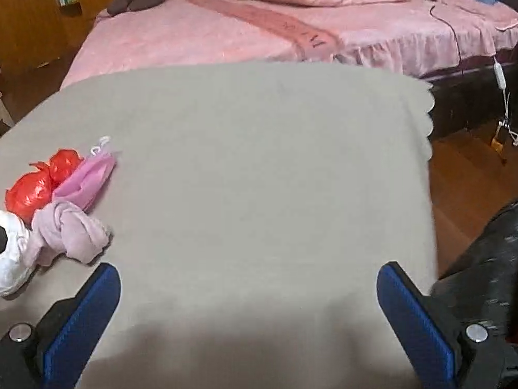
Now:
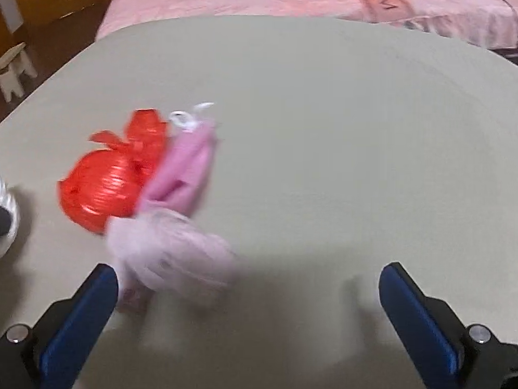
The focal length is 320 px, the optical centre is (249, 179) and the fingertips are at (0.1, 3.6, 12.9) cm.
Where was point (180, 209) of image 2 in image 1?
[76, 205]
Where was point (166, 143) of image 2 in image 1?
[75, 166]
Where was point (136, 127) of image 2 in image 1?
[58, 159]
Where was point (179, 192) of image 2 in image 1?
[76, 195]
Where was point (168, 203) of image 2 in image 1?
[66, 197]
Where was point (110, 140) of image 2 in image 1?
[40, 165]
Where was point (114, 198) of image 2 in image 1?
[35, 198]
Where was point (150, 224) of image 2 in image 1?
[52, 209]
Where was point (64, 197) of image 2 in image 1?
[8, 200]
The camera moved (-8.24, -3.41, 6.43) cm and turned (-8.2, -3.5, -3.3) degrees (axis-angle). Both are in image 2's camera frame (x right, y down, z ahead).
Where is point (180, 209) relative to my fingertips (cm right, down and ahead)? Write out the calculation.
Same point in image 1: (76, 205)
Lens distortion: too large to triangulate
Estimated depth: about 16.1 cm
Right of the camera = (x - centre x) * depth / focal length = (180 - 249) * 16.1 / 320 = -3.5 cm
Down from the camera = (y - centre y) * depth / focal length = (209 - 179) * 16.1 / 320 = 1.5 cm
From the fingertips = (right, down, depth) - fingertips = (-3.5, 1.5, 16.1) - (0.1, 3.6, 12.9) = (-3.6, -2.1, 3.2) cm
Would the fingertips close on that exact spot? no
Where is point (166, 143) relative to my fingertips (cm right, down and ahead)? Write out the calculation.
Same point in image 1: (75, 166)
Lens distortion: too large to triangulate
Estimated depth: about 18.3 cm
Right of the camera: about -4.9 cm
Down from the camera: about -2.1 cm
From the fingertips = (right, down, depth) - fingertips = (-4.9, -2.1, 18.3) - (0.1, 3.6, 12.9) = (-5.0, -5.7, 5.4) cm
Would the fingertips close on that exact spot? no
